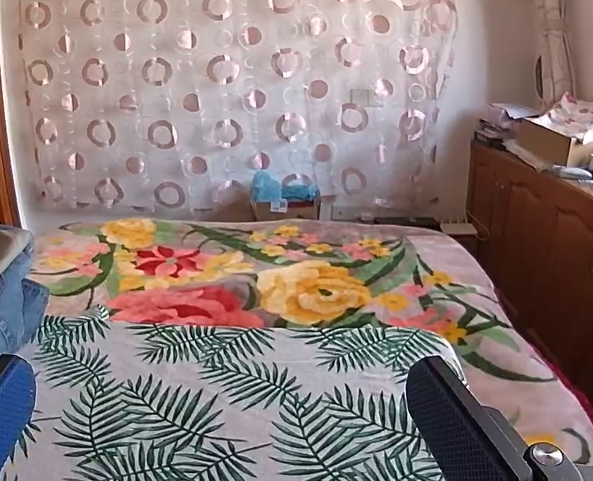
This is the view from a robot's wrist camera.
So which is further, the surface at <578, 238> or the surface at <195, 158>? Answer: the surface at <195, 158>
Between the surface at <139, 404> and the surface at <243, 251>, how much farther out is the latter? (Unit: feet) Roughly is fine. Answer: 3 feet
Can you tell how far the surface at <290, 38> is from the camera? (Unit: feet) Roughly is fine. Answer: 7 feet
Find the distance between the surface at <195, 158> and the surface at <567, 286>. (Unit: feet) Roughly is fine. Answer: 6 feet
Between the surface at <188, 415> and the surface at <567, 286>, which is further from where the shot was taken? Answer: the surface at <567, 286>
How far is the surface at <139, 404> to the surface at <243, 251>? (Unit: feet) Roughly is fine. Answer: 3 feet
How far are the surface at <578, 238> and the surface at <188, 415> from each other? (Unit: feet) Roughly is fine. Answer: 5 feet
